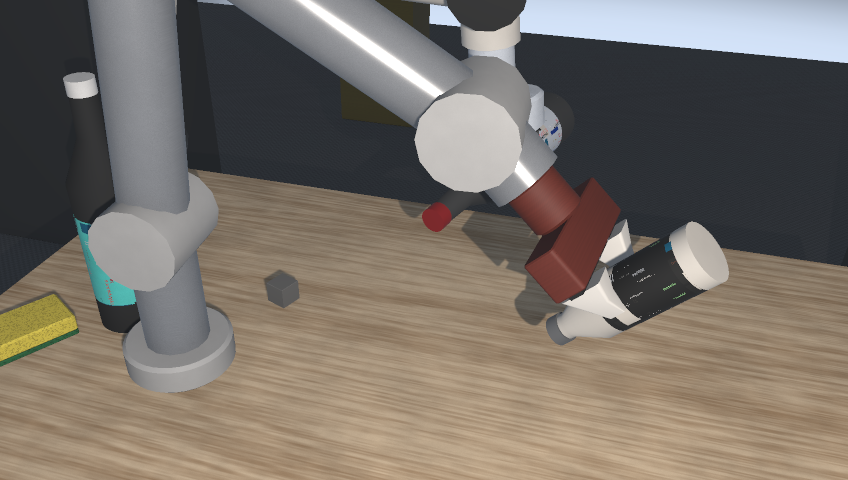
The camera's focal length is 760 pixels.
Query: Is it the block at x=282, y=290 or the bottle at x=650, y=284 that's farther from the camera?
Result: the block
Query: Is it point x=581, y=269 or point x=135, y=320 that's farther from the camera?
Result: point x=135, y=320
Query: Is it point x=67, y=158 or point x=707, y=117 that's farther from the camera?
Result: point x=707, y=117
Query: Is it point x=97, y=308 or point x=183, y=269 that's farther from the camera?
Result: point x=97, y=308
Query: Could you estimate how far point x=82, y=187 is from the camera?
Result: about 795 mm
